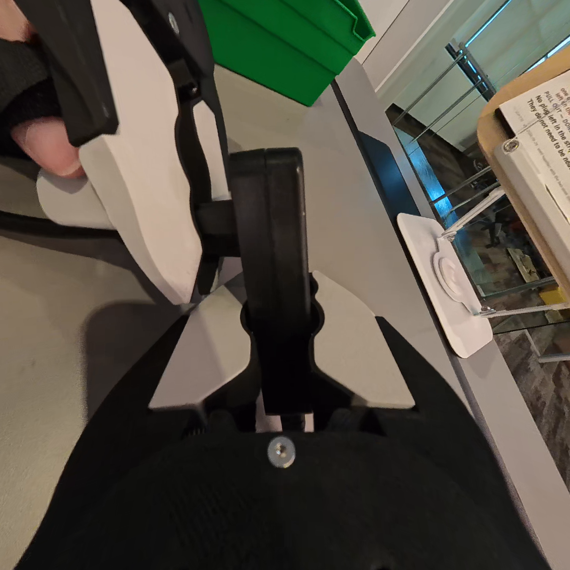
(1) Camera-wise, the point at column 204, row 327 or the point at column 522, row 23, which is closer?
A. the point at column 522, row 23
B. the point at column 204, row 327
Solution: B.
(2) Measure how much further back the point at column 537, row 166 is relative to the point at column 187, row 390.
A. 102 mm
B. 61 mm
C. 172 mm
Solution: C.
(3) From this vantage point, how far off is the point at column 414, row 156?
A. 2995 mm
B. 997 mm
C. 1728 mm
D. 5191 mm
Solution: A.
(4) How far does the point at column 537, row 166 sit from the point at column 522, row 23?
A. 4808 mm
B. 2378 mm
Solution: A.
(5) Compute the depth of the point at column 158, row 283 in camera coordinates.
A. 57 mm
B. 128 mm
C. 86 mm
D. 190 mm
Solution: C.
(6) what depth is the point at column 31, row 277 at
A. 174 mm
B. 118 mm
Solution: B.
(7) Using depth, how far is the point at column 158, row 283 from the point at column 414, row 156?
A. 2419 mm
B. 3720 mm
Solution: B.
